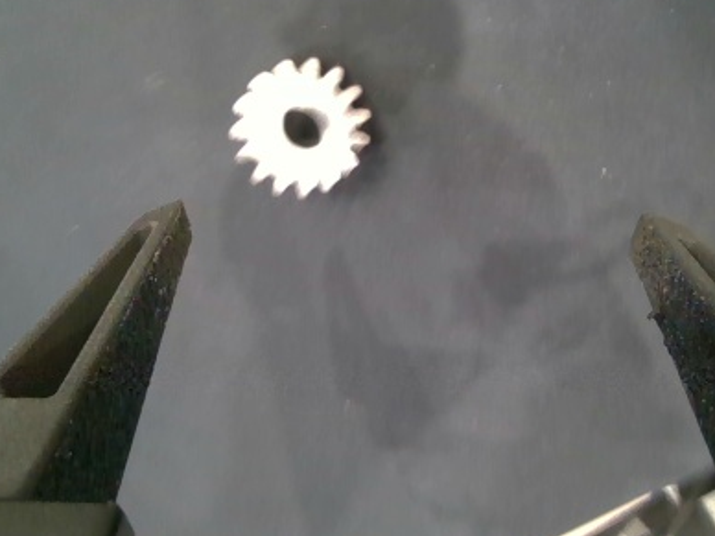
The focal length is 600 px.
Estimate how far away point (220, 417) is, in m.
0.26
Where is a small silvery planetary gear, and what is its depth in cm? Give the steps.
Pixel: (301, 118)
Edges: (259, 76), (340, 177)
Apparent size = sqrt((340 - 259)^2 + (177 - 76)^2) = 129 px
Physical size: about 4.1 cm
Depth = focal length * physical size / apparent size = 600 * 4.1 / 129 = 19.1 cm
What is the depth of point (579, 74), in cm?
21.3
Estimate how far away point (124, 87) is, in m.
0.21
